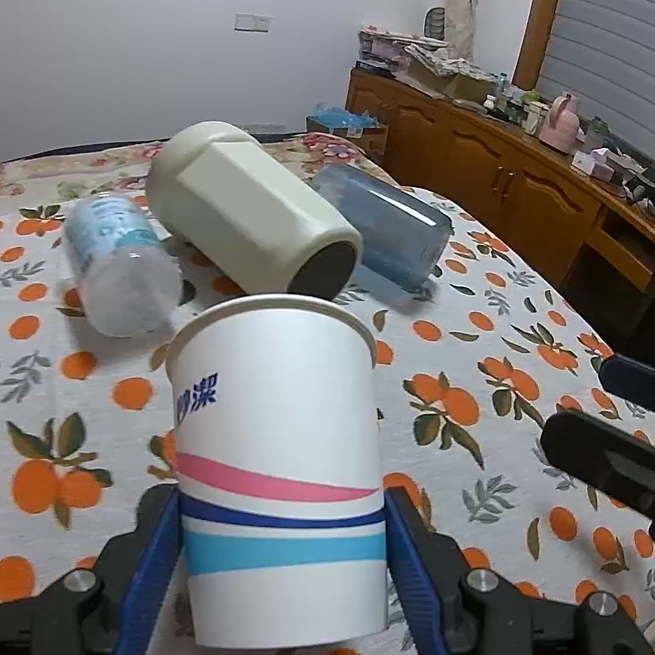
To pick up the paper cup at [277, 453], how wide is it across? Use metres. 0.051
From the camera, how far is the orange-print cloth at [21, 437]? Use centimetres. 17.6
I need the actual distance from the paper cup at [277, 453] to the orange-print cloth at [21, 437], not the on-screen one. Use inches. 5.8
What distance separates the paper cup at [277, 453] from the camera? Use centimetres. 9.6
